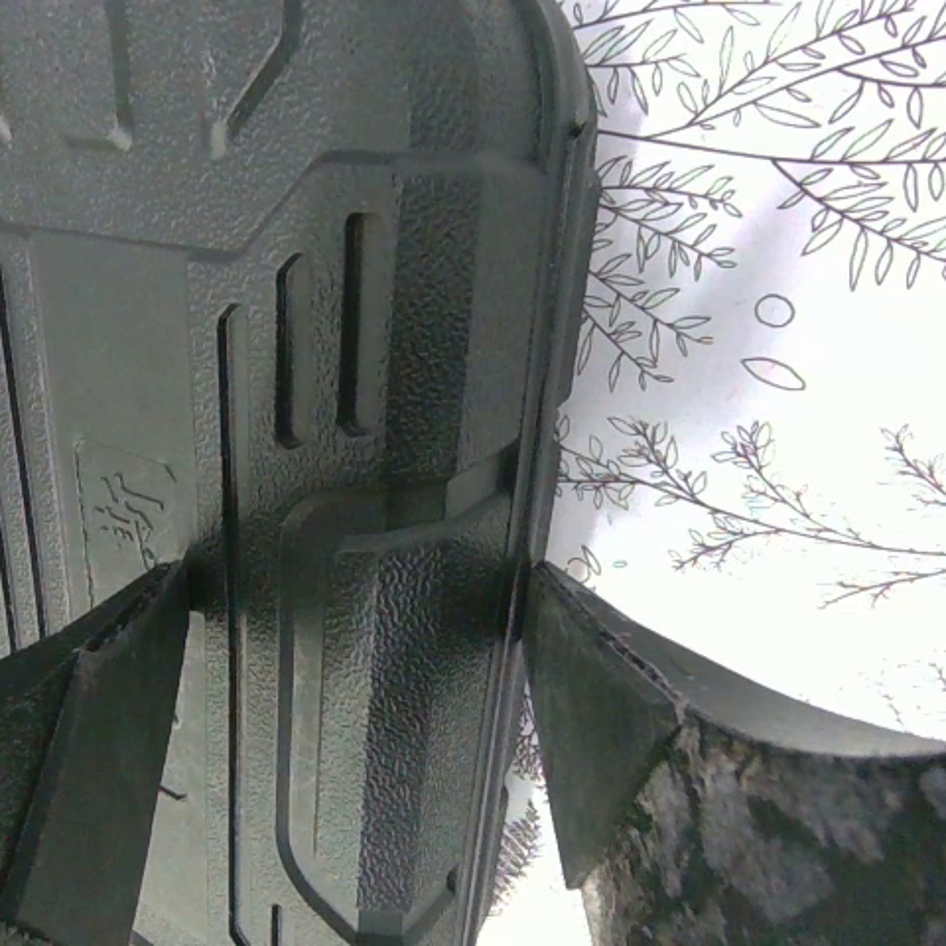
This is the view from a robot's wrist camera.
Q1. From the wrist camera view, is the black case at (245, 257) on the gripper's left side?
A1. yes

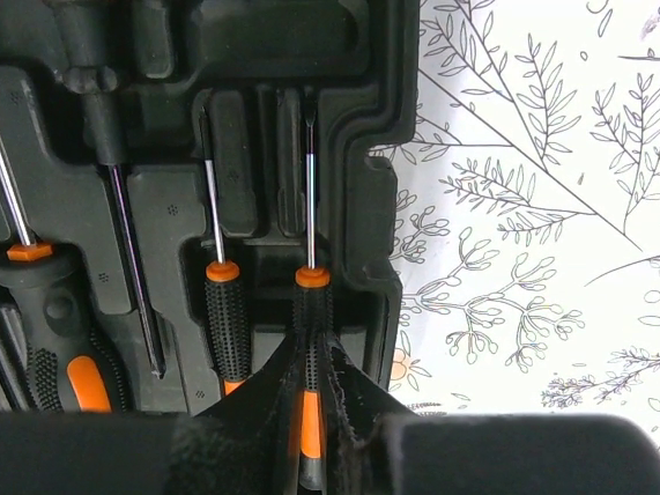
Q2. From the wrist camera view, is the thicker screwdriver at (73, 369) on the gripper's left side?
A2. yes

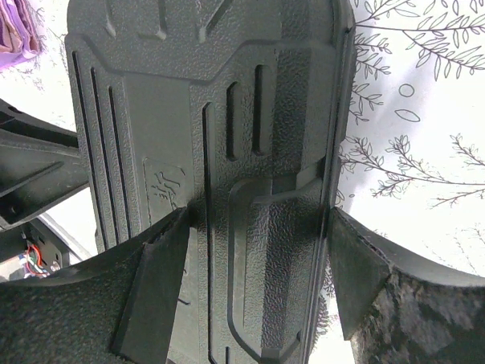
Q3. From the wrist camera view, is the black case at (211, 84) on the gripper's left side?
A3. yes

